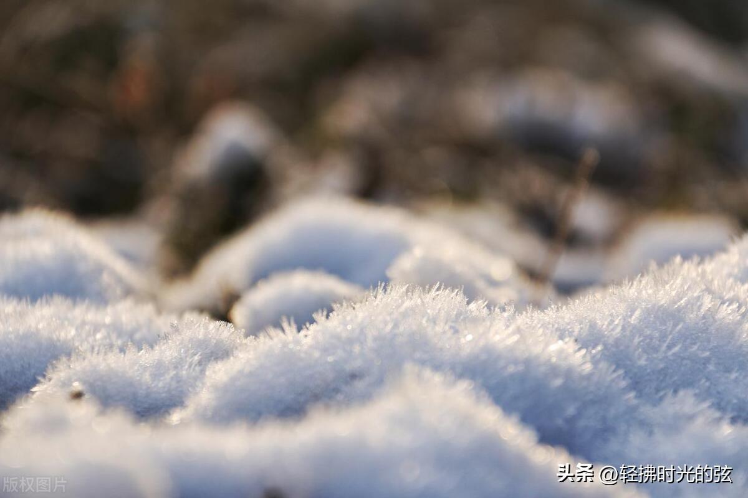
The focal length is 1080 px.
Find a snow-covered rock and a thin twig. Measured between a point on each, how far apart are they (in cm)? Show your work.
Snow-covered rock: pixel (328, 252), depth ≈ 36.4 cm
Thin twig: pixel (568, 212), depth ≈ 37.7 cm
Gap across the image ≈ 8.4 cm
Depth gap = 37.7 - 36.4 = 1.3 cm
Total distance = √(gap across the image² + depth gap²) = √(8.4² + 1.3²) = 8.5 cm
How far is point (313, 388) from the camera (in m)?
0.250
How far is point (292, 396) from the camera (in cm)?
24.9
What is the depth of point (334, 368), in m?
0.250
